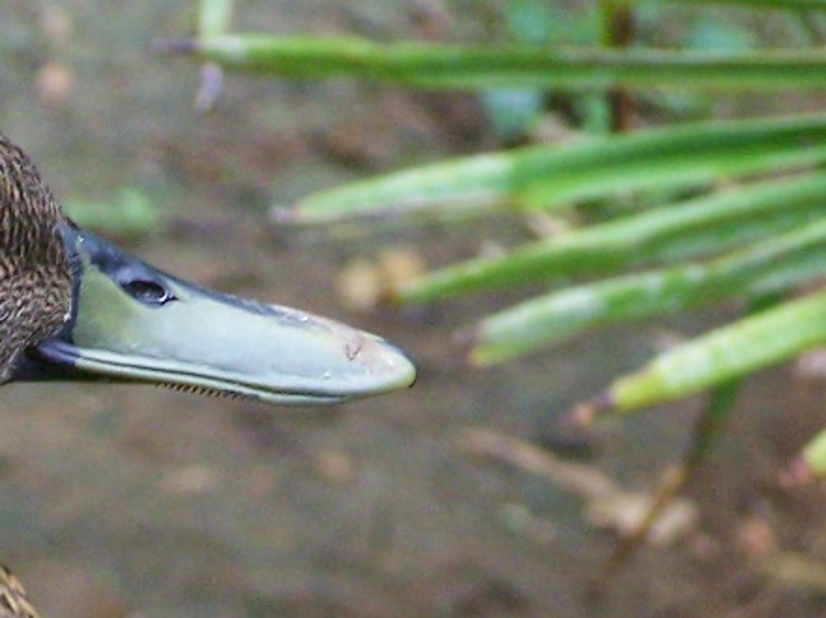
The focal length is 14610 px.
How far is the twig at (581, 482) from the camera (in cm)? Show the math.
Opposite edges: (462, 445), (692, 529)
Actual size ≈ 5.3 cm
Apparent size = sqrt((692 - 462)^2 + (529 - 445)^2) = 245 px
Distance = focal length * actual size / apparent size = 14610 * 5.3 / 245 = 316.1 cm
